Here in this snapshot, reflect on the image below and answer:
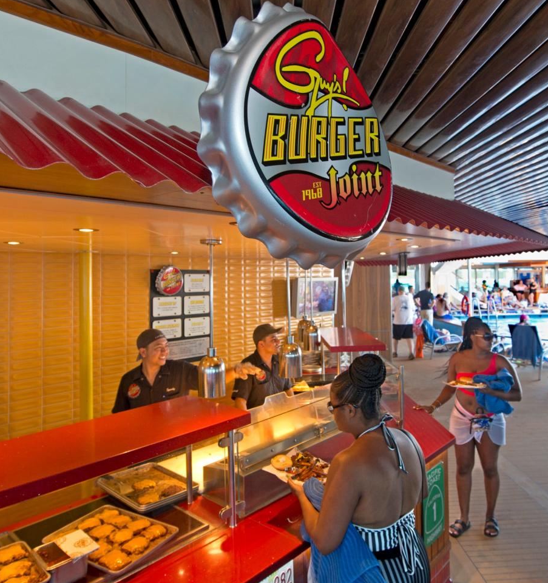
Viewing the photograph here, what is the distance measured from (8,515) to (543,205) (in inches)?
361

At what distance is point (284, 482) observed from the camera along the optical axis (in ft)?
8.28

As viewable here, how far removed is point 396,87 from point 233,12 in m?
1.54

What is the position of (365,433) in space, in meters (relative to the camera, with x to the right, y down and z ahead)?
(0.43, 0.67, 1.99)

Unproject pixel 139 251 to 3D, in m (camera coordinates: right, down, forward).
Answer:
(-1.41, -0.42, 4.50)

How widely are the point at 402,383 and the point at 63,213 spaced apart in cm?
262

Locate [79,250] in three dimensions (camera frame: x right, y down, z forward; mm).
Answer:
(-1937, -404, 4270)

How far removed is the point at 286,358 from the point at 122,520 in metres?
1.39

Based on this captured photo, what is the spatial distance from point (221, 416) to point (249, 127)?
1.37 meters

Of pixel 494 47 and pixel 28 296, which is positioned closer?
pixel 494 47

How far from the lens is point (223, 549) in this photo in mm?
2003

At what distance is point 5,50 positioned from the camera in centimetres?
221

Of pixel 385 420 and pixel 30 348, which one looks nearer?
pixel 385 420

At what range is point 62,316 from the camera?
444 centimetres

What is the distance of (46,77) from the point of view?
235cm

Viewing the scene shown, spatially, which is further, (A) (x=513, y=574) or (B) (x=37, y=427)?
(B) (x=37, y=427)

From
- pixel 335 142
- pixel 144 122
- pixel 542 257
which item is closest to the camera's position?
pixel 335 142

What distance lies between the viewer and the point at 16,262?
13.7 feet

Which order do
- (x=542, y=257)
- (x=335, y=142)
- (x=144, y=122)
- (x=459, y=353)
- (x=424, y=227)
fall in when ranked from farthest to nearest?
(x=542, y=257) → (x=459, y=353) → (x=424, y=227) → (x=144, y=122) → (x=335, y=142)

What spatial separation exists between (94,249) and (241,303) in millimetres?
2487

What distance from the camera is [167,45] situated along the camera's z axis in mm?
2703

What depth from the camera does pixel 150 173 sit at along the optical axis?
1.56 metres

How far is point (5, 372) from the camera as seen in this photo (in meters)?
4.07
